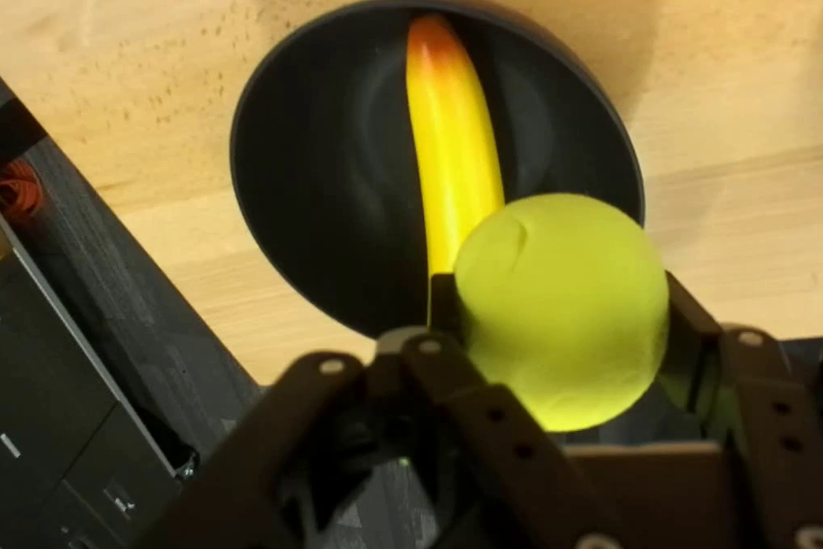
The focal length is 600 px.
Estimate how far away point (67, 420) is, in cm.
168.0
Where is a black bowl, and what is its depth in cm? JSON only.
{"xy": [327, 188], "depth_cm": 28.9}
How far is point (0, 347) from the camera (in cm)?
147.7
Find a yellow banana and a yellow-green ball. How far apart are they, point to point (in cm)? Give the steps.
Yellow banana: pixel (454, 154), depth ≈ 23.9 cm
Yellow-green ball: pixel (565, 359), depth ≈ 13.8 cm
Offset in the image plane ≈ 7.6 cm
Depth offset = 23.9 - 13.8 = 10.1 cm
Distance = sqrt(offset in the image plane^2 + depth offset^2) = sqrt(7.6^2 + 10.1^2) = 12.6 cm
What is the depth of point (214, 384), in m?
1.835
